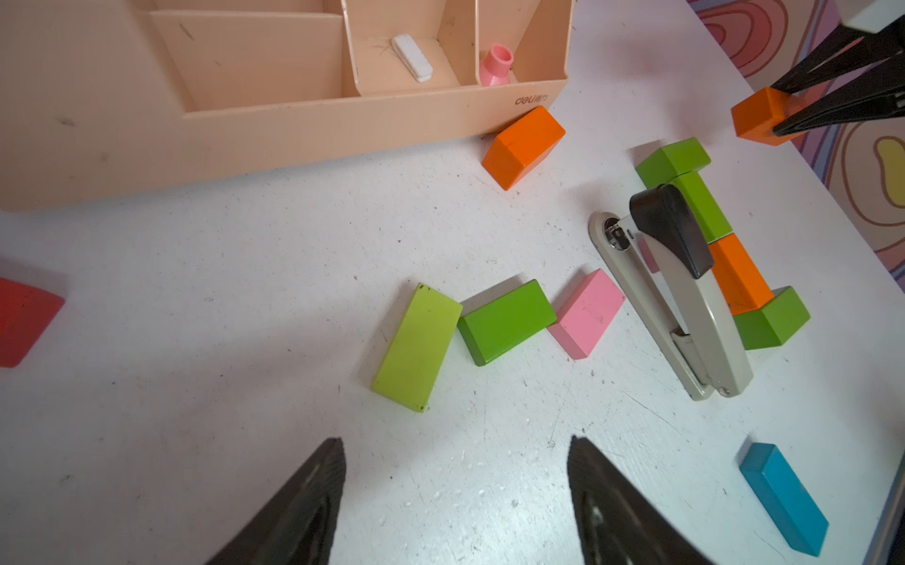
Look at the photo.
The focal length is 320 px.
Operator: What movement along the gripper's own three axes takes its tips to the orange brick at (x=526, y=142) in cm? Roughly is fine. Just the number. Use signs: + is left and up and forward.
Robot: -5, 7, 18
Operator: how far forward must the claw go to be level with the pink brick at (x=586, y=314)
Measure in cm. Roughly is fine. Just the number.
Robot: 12
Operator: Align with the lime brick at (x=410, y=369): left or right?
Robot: left
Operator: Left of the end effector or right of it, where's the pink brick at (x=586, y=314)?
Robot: right
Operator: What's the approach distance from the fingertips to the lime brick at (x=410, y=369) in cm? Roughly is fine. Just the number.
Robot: 6
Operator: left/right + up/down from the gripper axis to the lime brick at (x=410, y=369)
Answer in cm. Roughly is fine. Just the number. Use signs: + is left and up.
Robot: 2, -3
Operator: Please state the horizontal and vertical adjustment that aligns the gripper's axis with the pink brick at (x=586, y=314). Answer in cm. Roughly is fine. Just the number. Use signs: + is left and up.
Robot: -9, -3
